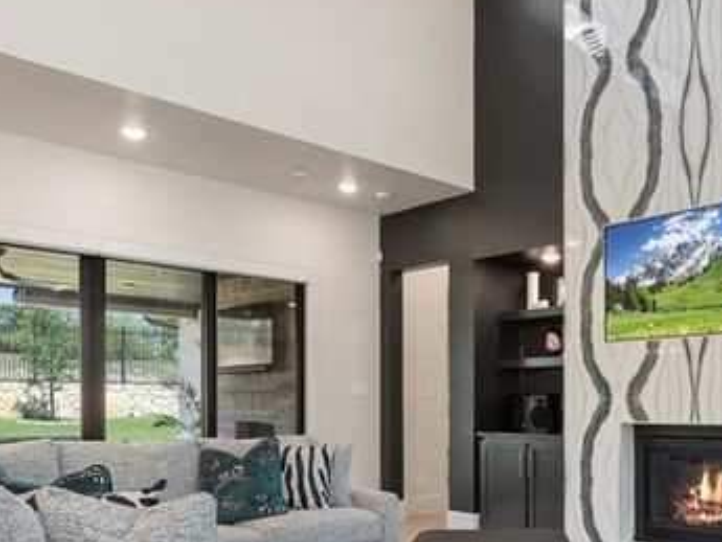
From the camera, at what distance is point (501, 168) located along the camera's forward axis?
6004 mm

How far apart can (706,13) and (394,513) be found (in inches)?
137

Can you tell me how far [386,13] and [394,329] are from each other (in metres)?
2.59

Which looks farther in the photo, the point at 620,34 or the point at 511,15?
the point at 511,15

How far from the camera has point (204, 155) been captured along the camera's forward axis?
5816mm

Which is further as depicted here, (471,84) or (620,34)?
(471,84)

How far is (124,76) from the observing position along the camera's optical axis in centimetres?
476

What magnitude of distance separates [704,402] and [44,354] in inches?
174

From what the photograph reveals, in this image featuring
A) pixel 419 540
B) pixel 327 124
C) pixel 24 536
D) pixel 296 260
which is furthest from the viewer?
pixel 296 260

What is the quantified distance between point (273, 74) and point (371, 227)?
212cm

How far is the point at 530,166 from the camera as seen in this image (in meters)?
5.76

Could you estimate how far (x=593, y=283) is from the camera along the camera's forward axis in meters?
4.80

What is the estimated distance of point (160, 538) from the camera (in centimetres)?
195

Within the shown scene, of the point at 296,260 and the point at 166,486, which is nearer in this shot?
the point at 166,486

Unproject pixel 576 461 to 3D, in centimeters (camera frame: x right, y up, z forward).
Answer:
(145, -127, 468)

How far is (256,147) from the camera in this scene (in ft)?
18.2

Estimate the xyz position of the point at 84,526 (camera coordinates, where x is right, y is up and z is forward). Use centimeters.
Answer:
(-65, -64, 192)

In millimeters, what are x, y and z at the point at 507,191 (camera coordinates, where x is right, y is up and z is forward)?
(1192, 596, 5913)

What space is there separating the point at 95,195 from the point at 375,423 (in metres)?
2.86

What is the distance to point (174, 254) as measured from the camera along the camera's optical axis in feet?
20.1

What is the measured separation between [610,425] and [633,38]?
2.49 m

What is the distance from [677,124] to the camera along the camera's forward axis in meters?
4.47

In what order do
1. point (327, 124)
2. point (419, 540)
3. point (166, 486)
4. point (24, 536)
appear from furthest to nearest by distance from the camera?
point (327, 124) → point (166, 486) → point (419, 540) → point (24, 536)
